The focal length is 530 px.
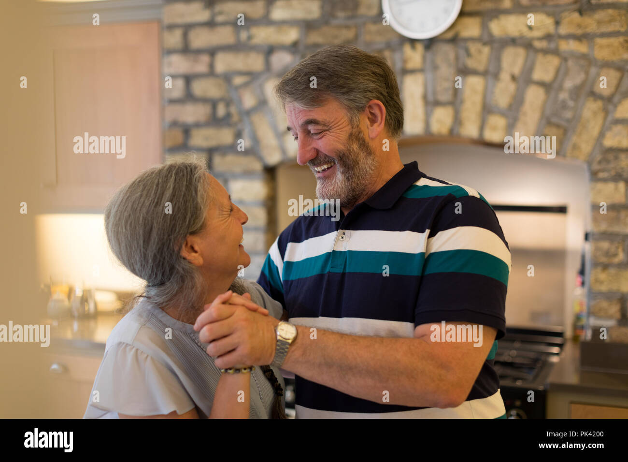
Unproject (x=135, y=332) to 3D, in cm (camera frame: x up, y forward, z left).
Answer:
(-19, 101, 34)

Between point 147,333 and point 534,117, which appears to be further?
point 534,117

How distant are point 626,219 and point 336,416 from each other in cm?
175

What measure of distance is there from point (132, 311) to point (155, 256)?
128 mm

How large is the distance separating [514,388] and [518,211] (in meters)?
1.06

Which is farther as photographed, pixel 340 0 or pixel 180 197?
pixel 340 0

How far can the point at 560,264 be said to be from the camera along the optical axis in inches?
109

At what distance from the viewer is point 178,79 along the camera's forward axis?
2.74 m

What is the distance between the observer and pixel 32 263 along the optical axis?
2.40 m

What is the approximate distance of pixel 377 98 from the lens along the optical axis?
1.23m

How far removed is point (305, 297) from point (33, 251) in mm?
1816

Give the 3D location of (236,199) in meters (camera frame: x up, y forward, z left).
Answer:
(0.16, 2.72, 0.40)

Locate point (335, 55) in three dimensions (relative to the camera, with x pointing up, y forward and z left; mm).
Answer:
(391, 1191, -48)

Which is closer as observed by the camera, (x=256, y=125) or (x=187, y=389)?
(x=187, y=389)

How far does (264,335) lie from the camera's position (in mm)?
939

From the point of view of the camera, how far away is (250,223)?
2703 mm

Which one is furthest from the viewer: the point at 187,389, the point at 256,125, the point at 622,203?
the point at 256,125

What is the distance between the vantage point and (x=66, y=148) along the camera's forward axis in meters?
2.85

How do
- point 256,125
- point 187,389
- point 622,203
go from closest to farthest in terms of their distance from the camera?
point 187,389
point 622,203
point 256,125

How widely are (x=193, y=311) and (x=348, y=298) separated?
329 millimetres

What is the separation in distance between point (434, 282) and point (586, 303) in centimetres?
171

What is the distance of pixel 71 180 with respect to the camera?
2869 millimetres

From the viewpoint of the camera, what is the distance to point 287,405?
2.49 metres
